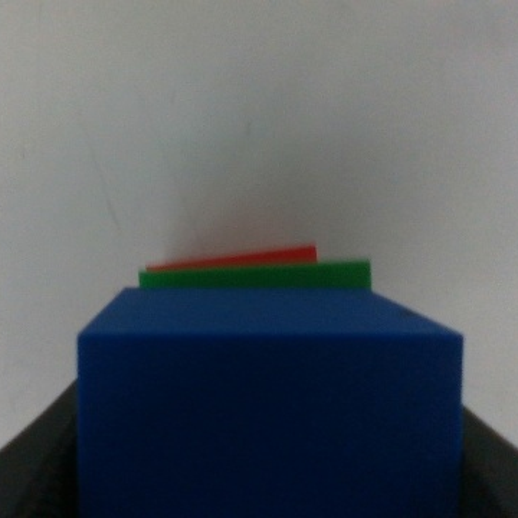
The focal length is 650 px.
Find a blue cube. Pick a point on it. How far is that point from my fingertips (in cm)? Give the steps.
Where the fingertips would meet: pixel (245, 437), depth: about 11.9 cm
Blue cube: pixel (268, 403), depth: about 10.1 cm
Forward = object depth - fingertip depth = 10.1 - 11.9 = -1.8 cm
Right of the fingertips: about 0.3 cm
Down from the fingertips: about -1.0 cm
Straight-line distance = sqrt(forward^2 + right^2 + down^2) = sqrt((-1.8)^2 + 0.3^2 + (-1.0)^2) = 2.1 cm
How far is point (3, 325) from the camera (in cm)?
23.0
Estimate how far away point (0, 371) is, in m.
0.228
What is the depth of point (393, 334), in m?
0.105
